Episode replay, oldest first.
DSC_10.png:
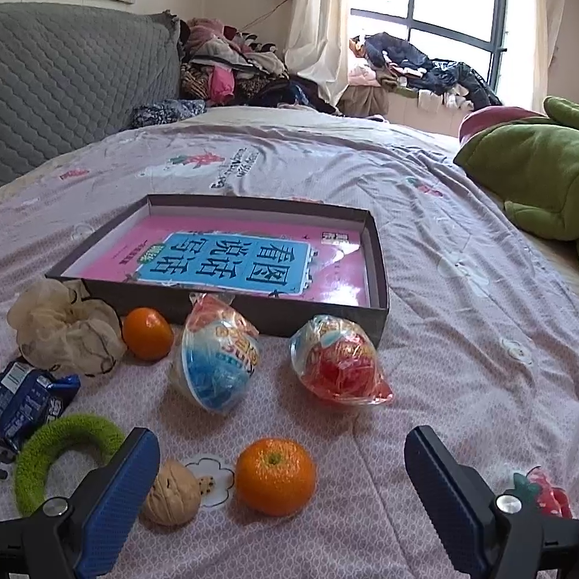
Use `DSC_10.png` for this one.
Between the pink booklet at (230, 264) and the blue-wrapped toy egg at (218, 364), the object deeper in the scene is the pink booklet.
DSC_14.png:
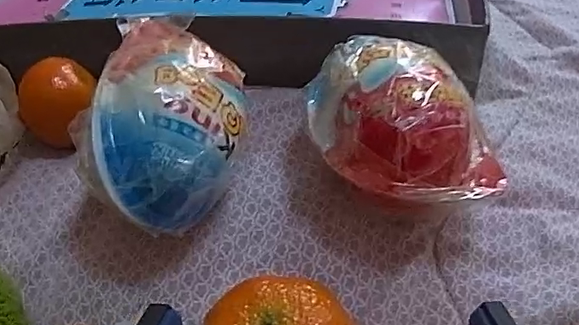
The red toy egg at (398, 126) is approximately 2 inches in width.
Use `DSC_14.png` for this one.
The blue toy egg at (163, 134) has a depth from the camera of 5 inches.
